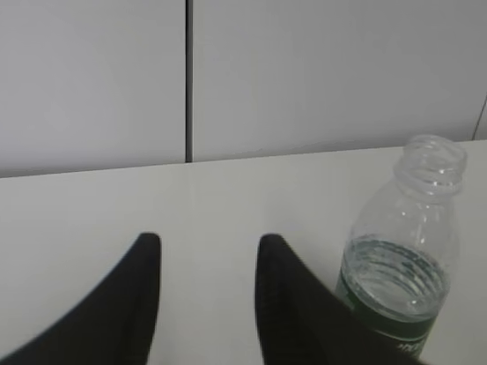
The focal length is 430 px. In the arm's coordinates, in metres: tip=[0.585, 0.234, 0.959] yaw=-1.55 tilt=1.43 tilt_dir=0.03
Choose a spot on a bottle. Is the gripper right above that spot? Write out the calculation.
Bottle: at (404, 250)
Spot straight below the gripper: below the picture
Offset right in the picture ≈ 0.105 m
Offset up in the picture ≈ 0.090 m
Picture right, in the arm's axes = (cos(yaw), sin(yaw)) = (cos(-1.55), sin(-1.55)) = (0.021, -1.000)
Picture up, in the arm's axes = (-sin(yaw), cos(yaw)) = (1.000, 0.021)
Move = offset right × picture right + offset up × picture up = 0.105 × (0.021, -1.000) + 0.090 × (1.000, 0.021) = (0.092, -0.103) m
Target = tip + move = (0.585, 0.234) + (0.092, -0.103) = (0.677, 0.131) m
Length of the move = √(0.092² + (-0.103)²) = 0.138 m
Lined up (within 0.02 m)? 0.138 ≥ 0.02, so no
